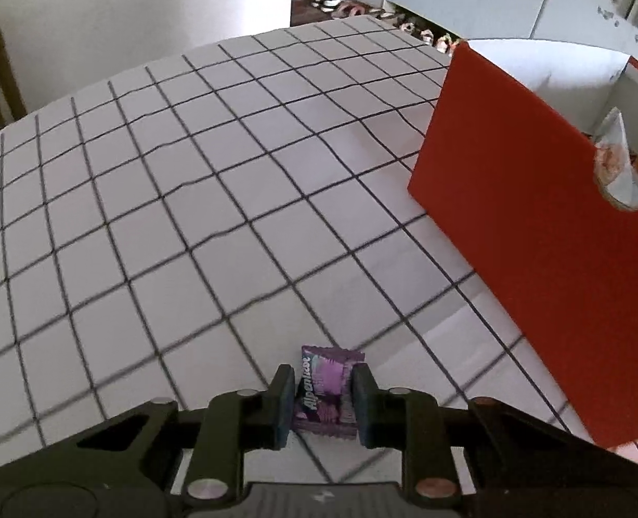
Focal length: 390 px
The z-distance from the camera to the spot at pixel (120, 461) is 61mm.
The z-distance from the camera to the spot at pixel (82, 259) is 195mm.
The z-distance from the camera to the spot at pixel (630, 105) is 278mm.
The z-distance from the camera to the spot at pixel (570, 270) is 155mm.
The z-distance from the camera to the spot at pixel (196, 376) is 167mm.
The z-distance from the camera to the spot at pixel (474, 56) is 156mm.
